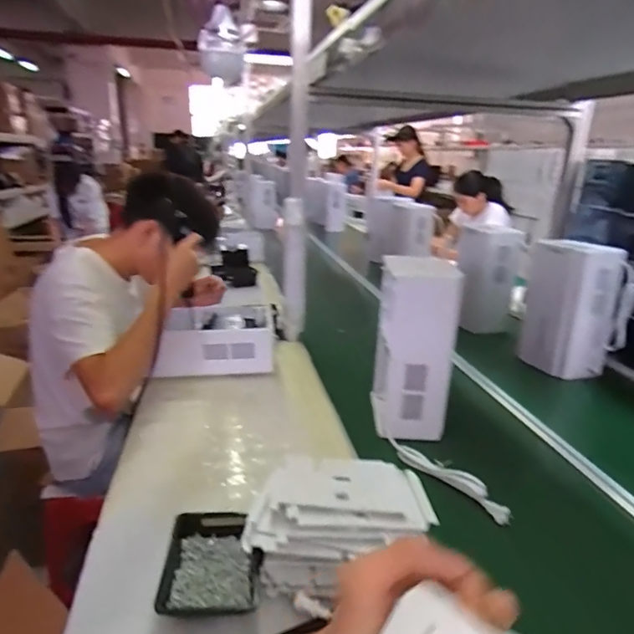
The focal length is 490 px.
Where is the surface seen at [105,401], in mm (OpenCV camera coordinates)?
(-446, 178, 1028)

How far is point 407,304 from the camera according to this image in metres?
1.08

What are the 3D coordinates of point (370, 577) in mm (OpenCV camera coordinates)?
(29, 143, 268)

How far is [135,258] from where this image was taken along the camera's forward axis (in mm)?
1260

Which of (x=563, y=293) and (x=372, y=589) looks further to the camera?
(x=563, y=293)

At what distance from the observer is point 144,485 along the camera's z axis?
86.9 centimetres

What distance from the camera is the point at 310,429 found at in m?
1.14

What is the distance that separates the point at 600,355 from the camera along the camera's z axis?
1.45 metres

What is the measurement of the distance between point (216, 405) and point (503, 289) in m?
1.26

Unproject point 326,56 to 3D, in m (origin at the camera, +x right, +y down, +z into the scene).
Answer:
(0.025, -0.683, 1.276)

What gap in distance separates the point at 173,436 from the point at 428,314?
59.6 centimetres

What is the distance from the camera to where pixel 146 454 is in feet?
3.13

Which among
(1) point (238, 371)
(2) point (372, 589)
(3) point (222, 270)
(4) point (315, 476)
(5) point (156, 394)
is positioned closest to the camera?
(2) point (372, 589)

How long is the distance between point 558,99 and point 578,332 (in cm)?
81.4

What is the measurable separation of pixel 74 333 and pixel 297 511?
0.69 meters

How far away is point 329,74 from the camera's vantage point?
131.1 centimetres

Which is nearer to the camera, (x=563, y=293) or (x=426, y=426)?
(x=426, y=426)

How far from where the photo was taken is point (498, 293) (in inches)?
75.56

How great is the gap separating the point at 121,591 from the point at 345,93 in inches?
52.43

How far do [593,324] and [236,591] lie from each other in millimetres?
1284

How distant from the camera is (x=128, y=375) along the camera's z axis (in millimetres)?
1015

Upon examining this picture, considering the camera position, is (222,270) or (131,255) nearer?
(131,255)

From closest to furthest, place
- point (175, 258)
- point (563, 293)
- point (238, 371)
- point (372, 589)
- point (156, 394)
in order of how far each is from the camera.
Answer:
point (372, 589), point (175, 258), point (156, 394), point (238, 371), point (563, 293)
